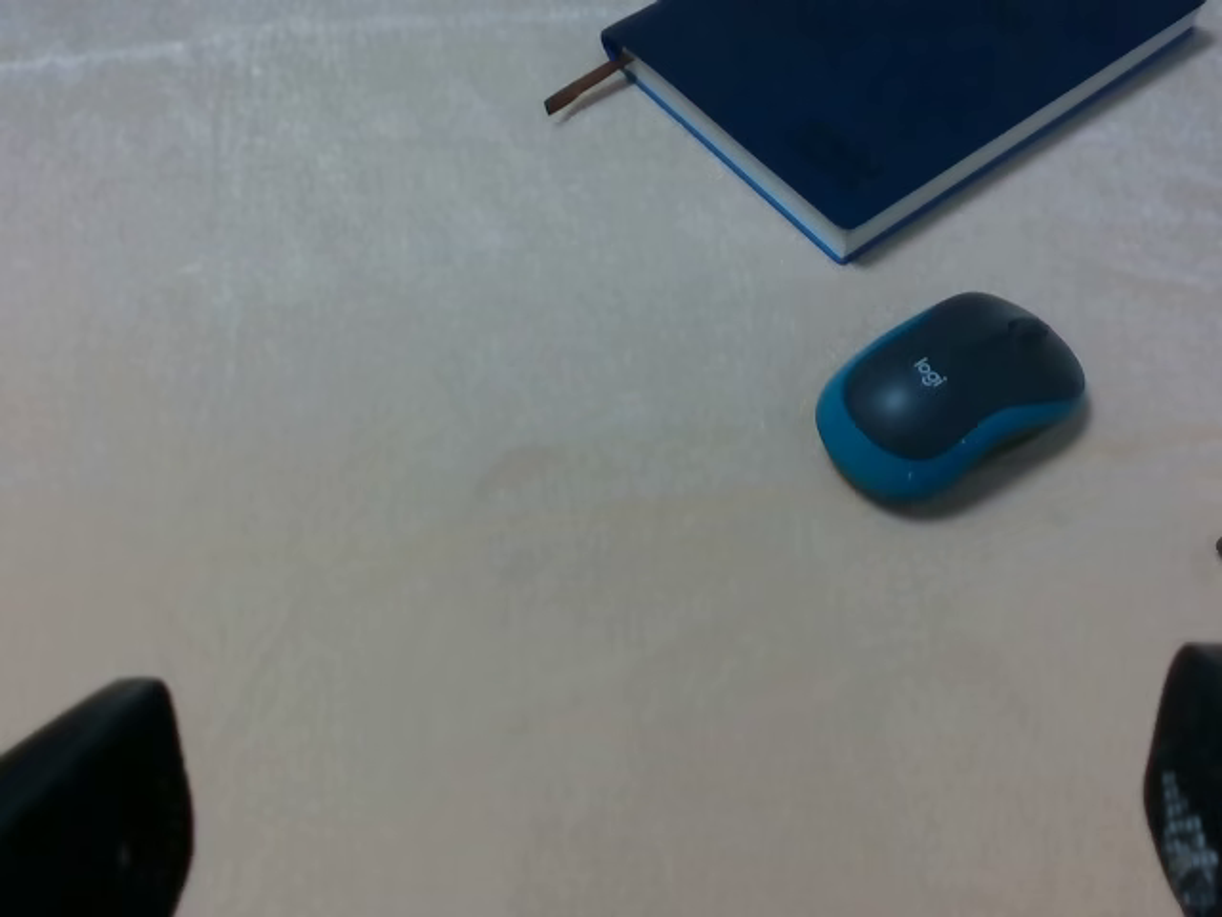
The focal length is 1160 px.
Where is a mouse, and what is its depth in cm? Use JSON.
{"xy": [949, 398], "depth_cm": 37.9}
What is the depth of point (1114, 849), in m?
0.335
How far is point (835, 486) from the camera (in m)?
0.398
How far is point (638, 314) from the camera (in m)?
0.438
